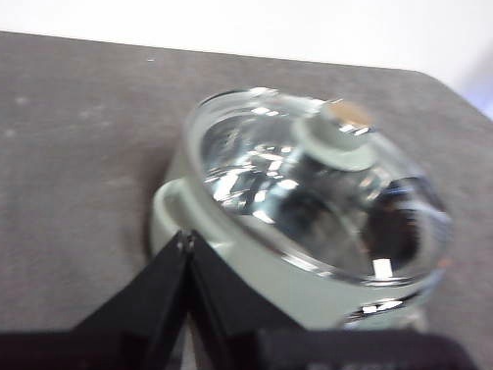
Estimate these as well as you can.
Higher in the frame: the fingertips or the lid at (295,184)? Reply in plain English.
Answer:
In the frame, the lid at (295,184) appears higher than the fingertips.
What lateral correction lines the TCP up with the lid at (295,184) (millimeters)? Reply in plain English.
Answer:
To line the gripper up with the lid at (295,184), it needs to move 121 millimeters right.
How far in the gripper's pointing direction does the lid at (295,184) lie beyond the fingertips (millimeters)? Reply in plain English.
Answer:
Measured along the approach axis, the fingertips are short of the lid at (295,184) by 337 millimeters.
